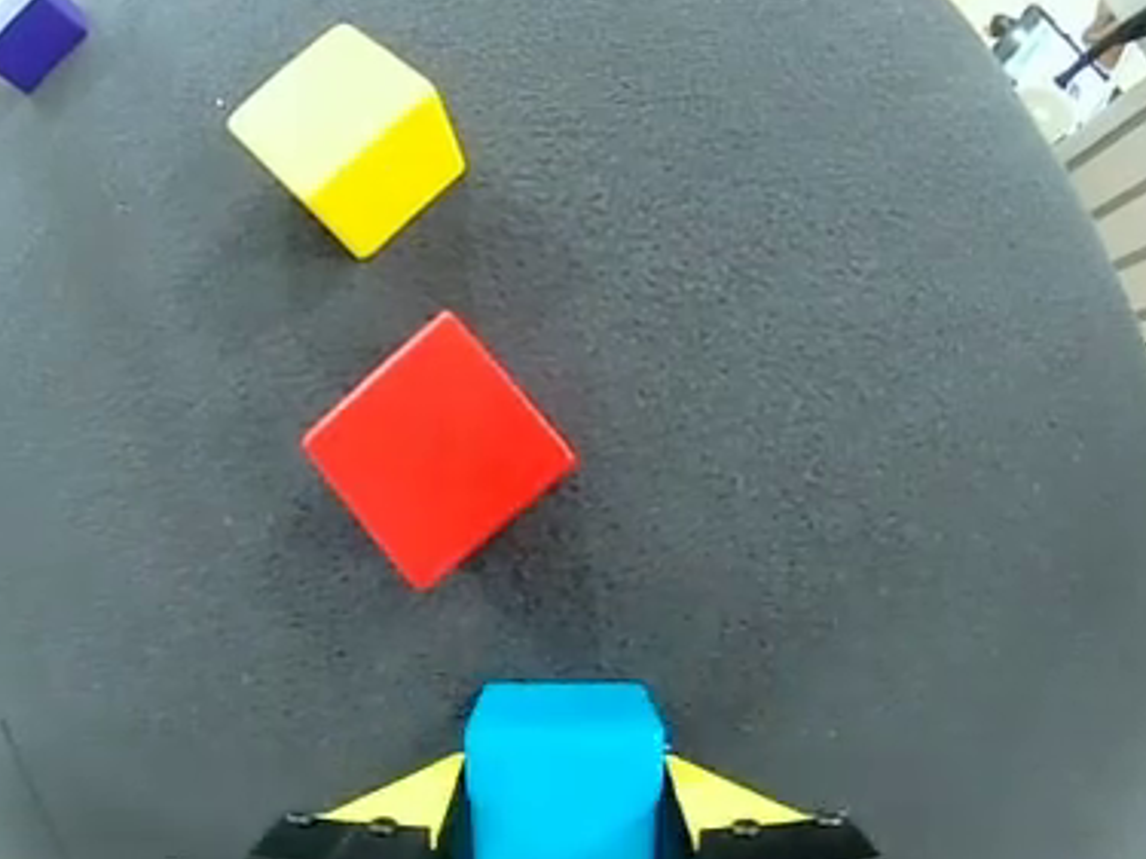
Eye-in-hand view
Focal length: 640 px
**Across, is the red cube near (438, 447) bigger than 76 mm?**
no

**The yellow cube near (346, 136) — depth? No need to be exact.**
~88 mm

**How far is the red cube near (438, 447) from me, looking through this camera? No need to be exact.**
~90 mm

